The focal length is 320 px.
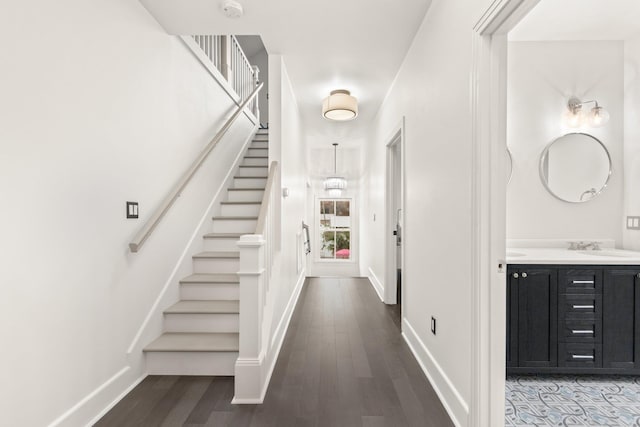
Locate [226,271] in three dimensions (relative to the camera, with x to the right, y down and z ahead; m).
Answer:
(-0.89, 0.55, 3.09)

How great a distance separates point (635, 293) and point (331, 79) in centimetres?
328

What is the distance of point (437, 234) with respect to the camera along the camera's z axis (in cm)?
223

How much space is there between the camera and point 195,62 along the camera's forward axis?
321 centimetres

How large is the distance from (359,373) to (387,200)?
2383mm

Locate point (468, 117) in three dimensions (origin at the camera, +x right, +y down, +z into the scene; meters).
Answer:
(0.79, -0.51, 1.71)

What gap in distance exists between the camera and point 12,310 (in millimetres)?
1402

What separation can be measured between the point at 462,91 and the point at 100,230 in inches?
88.7

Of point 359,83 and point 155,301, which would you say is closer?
point 155,301

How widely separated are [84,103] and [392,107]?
3.04 metres

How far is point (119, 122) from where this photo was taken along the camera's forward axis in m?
2.10

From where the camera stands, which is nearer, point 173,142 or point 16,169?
point 16,169

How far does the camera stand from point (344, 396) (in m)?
2.04

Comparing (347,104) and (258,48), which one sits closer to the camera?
(347,104)

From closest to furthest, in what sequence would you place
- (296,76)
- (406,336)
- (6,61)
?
(6,61) < (406,336) < (296,76)

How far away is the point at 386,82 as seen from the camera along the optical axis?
3771 mm

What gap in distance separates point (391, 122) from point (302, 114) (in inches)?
66.7

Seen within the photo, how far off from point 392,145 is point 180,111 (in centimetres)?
243

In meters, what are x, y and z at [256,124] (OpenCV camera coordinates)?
(-1.09, -1.53, 5.57)

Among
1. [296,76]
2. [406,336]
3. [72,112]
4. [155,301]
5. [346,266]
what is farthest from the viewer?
[346,266]

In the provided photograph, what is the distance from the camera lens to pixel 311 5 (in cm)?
232

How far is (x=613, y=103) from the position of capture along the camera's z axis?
2.81 m

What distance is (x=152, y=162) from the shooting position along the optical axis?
247cm
